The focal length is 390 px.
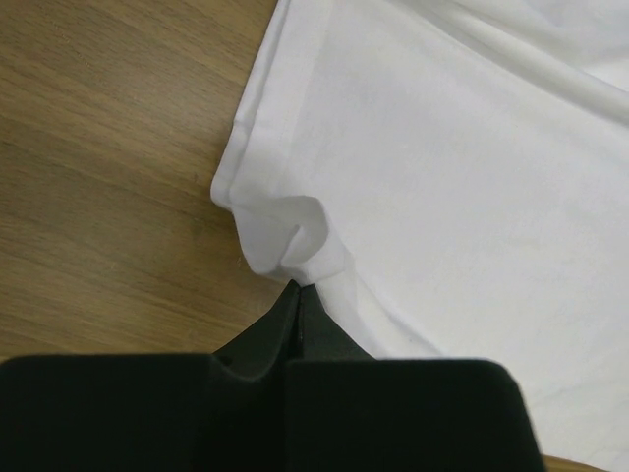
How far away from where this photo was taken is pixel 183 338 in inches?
7.80

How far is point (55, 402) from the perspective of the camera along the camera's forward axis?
0.031 m

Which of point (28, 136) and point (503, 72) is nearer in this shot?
point (28, 136)

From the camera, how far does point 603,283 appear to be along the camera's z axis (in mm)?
266

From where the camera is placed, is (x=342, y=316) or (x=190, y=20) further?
(x=342, y=316)

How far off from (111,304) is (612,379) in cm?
34.7

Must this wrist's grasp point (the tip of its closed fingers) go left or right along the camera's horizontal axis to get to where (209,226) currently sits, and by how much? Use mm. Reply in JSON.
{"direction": "left", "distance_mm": 47}

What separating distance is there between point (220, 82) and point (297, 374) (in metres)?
0.174

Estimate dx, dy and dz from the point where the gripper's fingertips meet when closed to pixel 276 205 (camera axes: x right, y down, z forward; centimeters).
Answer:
(-1.4, -3.7, 4.4)

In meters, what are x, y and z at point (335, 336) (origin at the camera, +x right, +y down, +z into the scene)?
(0.004, 0.023, 0.090)

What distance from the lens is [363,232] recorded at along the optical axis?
210 millimetres

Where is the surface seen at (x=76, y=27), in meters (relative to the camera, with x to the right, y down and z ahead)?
(-0.101, -0.089, 0.159)

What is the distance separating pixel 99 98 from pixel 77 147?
0.078 feet

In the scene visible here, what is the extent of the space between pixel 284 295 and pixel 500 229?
165 mm

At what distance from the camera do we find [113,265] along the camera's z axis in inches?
7.17

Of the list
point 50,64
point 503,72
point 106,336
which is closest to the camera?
point 50,64

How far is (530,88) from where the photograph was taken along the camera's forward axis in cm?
21.8

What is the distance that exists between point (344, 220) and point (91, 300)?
13.1 cm

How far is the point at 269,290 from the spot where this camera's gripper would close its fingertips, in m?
0.059

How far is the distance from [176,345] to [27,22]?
15.6 cm

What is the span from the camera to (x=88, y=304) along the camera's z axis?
18.3 cm

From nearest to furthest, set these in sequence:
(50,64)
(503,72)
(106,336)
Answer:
(50,64), (106,336), (503,72)

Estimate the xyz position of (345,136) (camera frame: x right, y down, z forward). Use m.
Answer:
(0.015, -0.053, 0.197)

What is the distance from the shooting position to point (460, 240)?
227 mm

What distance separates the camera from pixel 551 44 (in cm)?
21.8

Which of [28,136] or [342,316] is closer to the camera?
[28,136]

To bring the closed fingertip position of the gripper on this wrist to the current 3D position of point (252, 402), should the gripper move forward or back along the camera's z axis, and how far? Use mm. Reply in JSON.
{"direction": "back", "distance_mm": 103}
